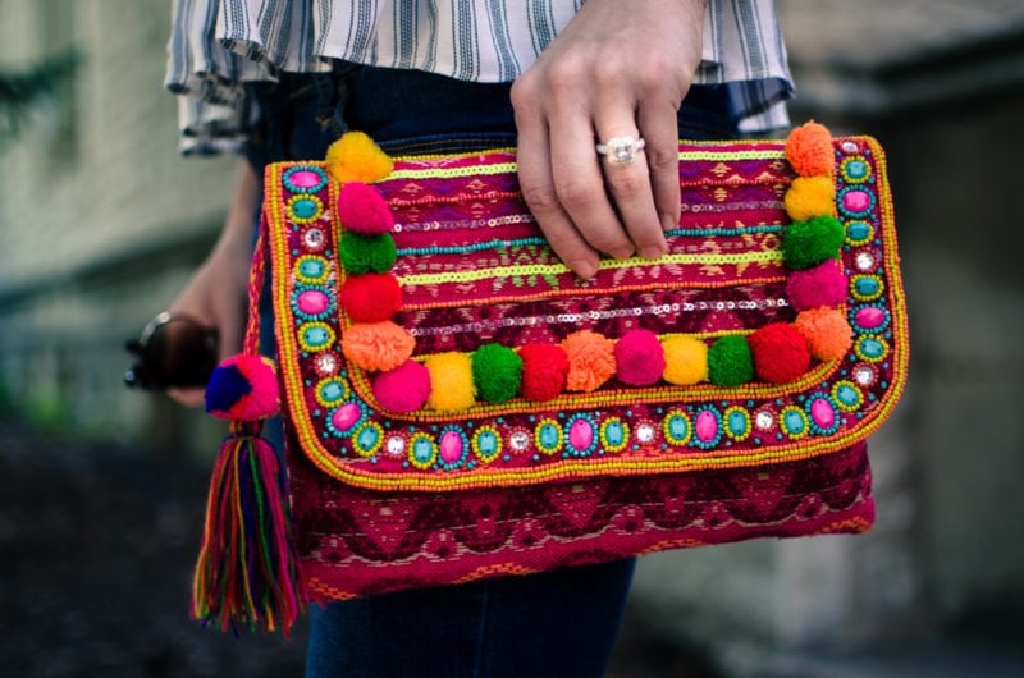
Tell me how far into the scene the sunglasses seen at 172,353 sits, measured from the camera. Approx. 80.7 centimetres.
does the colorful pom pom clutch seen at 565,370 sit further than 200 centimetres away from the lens No.
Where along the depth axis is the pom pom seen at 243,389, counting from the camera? Approx. 62.8 centimetres.
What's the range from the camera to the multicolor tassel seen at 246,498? Approx. 64.7 centimetres.
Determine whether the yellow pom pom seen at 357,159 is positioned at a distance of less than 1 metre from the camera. Yes.
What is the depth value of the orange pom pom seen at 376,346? Approx. 61.8 centimetres.
